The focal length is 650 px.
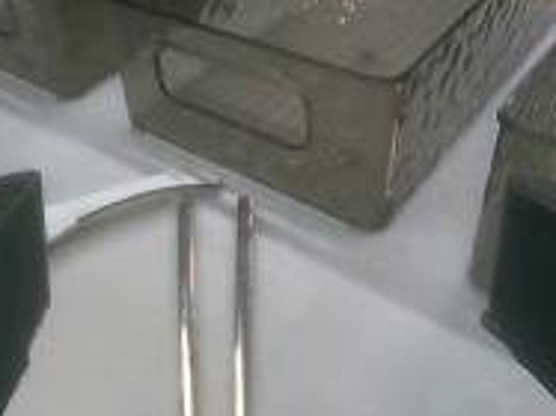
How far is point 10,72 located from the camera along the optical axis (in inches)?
14.82

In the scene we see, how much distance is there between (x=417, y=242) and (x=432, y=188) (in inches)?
1.41

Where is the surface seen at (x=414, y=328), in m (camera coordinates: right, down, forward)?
(0.049, 0.043, 0.246)

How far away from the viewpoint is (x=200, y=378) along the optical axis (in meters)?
0.229

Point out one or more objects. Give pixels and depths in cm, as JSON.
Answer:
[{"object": "chopsticks", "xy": [242, 346], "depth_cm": 23.8}]

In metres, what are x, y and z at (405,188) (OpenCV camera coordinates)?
(0.054, -0.009, 0.285)

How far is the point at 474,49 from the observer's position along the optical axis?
0.951 feet

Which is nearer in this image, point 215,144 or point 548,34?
point 215,144

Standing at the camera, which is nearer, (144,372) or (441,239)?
(144,372)

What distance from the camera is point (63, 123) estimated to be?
34.3cm

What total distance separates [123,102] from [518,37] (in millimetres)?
216

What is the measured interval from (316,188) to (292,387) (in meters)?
0.089

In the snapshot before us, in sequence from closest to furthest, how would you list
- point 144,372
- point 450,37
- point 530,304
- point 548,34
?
1. point 530,304
2. point 144,372
3. point 450,37
4. point 548,34

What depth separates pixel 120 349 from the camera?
23.7 centimetres

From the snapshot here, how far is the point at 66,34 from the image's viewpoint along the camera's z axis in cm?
33.5

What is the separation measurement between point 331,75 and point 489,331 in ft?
0.353

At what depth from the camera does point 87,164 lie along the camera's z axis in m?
0.317

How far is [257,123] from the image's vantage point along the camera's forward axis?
0.952ft
